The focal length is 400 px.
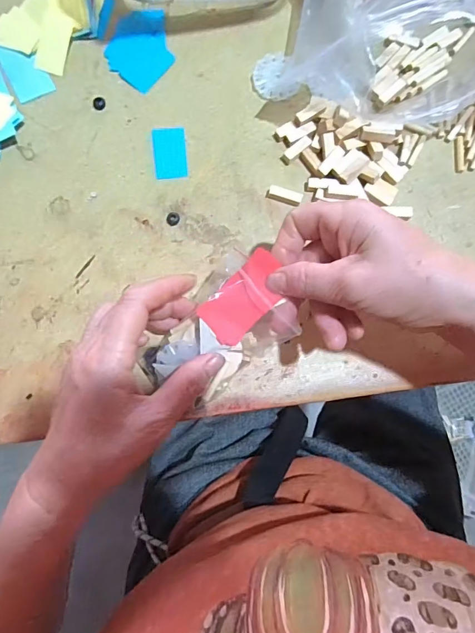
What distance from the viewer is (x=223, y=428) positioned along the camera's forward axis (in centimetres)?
46.0

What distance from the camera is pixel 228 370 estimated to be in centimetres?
26.8

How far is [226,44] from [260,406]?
0.304 m

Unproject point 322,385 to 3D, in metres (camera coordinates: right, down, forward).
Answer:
(0.064, 0.052, 0.300)

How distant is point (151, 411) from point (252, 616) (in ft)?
0.422

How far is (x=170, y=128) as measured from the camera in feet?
1.074

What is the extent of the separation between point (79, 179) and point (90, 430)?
0.204 m

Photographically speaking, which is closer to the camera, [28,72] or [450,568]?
[450,568]

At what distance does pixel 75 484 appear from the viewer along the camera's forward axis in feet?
0.706

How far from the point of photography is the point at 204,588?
24.4 cm

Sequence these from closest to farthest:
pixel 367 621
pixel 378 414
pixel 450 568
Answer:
1. pixel 367 621
2. pixel 450 568
3. pixel 378 414

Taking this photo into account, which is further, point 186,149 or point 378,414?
point 378,414

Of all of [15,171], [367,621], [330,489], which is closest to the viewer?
[367,621]

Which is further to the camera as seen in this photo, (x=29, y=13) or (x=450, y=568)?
(x=29, y=13)

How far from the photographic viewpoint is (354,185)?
0.316 m

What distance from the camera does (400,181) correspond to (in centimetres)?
32.5

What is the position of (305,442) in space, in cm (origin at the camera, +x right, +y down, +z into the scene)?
(7.9, 14.7, 46.4)

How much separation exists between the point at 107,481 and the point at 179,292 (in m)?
0.117

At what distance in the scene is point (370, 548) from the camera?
279 mm

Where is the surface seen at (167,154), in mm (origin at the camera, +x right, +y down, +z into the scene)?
(-57, -131, 324)

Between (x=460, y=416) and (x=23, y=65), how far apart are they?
113.8 cm

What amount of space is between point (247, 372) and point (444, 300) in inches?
5.71

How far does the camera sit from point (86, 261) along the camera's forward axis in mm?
307
